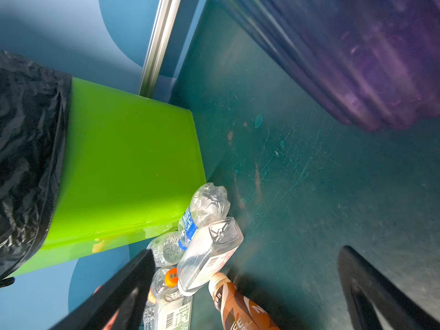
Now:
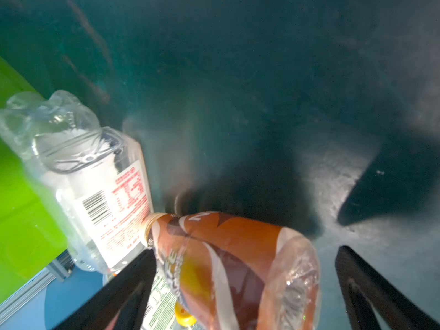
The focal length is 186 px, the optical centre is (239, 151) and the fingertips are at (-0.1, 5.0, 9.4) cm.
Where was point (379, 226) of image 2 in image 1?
out of view
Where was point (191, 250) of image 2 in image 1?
[252, 329]
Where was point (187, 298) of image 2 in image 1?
out of view
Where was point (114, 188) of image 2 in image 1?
[223, 256]
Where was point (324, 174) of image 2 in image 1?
out of view
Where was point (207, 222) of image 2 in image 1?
[263, 319]
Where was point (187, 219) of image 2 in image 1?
[251, 305]
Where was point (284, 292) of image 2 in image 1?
out of view
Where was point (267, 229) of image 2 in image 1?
out of view
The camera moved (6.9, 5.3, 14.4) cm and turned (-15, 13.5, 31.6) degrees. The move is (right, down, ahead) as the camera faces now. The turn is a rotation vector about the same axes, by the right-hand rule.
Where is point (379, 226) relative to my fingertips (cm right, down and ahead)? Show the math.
Same point in image 1: out of view, so can't triangulate
Estimated depth: about 9.2 cm
Right of the camera: about 6.9 cm
Down from the camera: about 3.5 cm
From the fingertips = (right, down, depth) - fingertips = (6.9, 3.5, 9.2) - (-0.1, 5.0, 9.4) = (7.0, -1.5, -0.2) cm
Between the fingers? no
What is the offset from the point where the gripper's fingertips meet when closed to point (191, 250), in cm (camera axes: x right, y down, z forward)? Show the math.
Same point in image 1: (252, 329)
Lens distortion: small, but non-square pixels can throw off triangulation
Estimated depth: about 10.6 cm
Right of the camera: about -2.8 cm
Down from the camera: about 5.3 cm
From the fingertips = (right, down, depth) - fingertips = (-2.8, 5.3, 10.6) - (-0.1, 5.0, 9.4) = (-2.7, 0.3, 1.2) cm
Between the fingers? maybe
